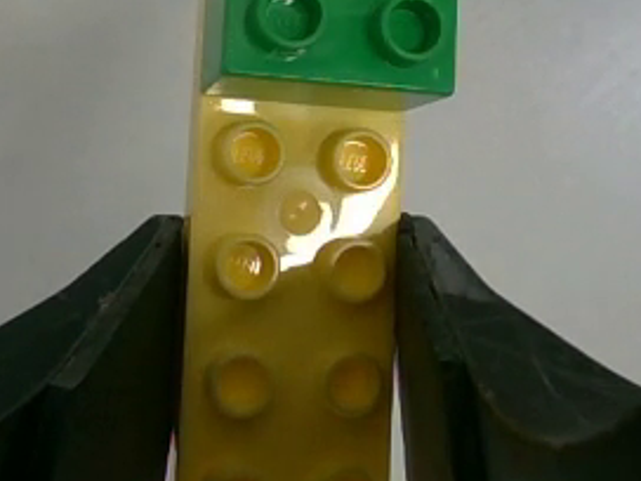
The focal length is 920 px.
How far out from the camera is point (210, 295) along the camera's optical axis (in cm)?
13.3

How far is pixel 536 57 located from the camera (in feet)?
0.919

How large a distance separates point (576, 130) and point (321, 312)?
0.181m

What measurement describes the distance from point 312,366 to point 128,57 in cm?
15.7

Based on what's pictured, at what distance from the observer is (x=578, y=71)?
0.931 feet

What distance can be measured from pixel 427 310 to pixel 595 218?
0.697 feet

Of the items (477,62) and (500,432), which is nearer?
(500,432)

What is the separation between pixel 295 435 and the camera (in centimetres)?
13.6

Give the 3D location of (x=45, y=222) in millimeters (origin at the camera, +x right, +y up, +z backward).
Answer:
(-83, 6, -280)

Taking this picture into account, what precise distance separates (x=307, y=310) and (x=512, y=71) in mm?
170

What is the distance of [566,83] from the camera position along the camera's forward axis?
0.285 metres

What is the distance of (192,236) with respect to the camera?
132 millimetres

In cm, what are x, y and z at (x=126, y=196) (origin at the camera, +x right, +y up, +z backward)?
(-5.9, 1.4, -28.0)

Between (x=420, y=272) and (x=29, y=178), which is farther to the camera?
(x=29, y=178)

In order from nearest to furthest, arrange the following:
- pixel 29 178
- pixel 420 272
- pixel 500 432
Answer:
1. pixel 500 432
2. pixel 420 272
3. pixel 29 178

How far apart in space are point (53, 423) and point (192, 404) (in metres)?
0.056

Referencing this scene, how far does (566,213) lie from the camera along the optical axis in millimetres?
301

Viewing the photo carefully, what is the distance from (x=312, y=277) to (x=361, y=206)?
1.3cm

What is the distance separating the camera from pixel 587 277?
12.21 inches

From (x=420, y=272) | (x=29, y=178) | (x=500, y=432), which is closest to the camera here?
(x=500, y=432)

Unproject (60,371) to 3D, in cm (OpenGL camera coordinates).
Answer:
(-2.4, -1.2, -8.7)

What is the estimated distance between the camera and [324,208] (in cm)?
13.5

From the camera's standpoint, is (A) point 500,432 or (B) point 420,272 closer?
(A) point 500,432
